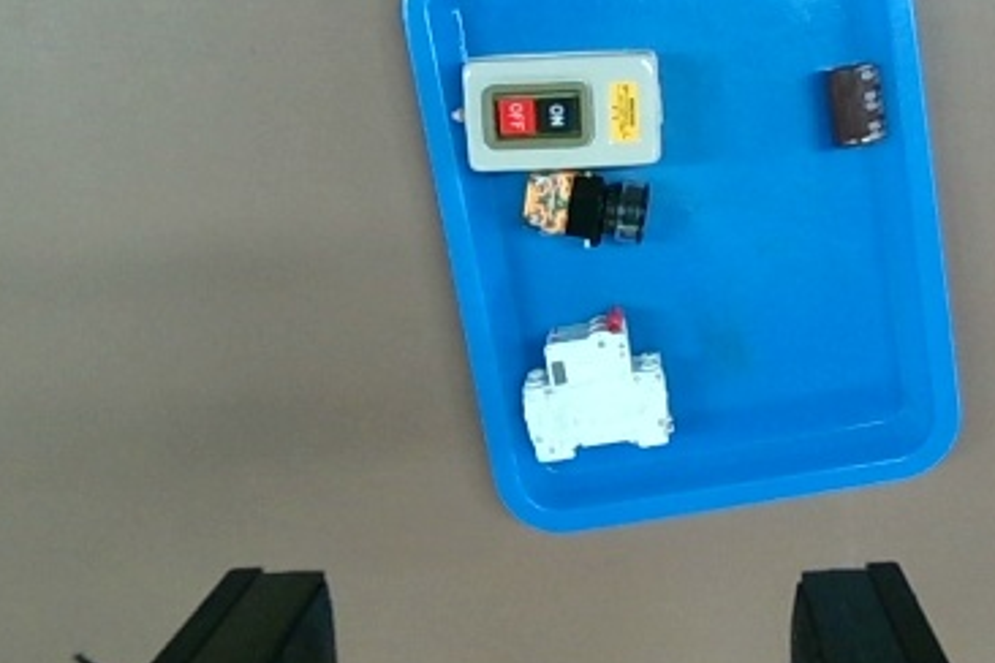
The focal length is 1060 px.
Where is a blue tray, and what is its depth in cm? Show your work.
Pixel: (781, 283)
Opposite edges: (450, 244), (931, 167)
Size in pixels = sqrt((931 - 450)^2 + (244 - 167)^2) = 487 px
Actual size: about 26.4 cm
Distance from the camera = focal length * actual size / size in pixels = 1060 * 26.4 / 487 = 57.5 cm
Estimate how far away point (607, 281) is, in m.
0.606
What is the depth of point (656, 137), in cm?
54.0
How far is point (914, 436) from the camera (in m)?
0.606
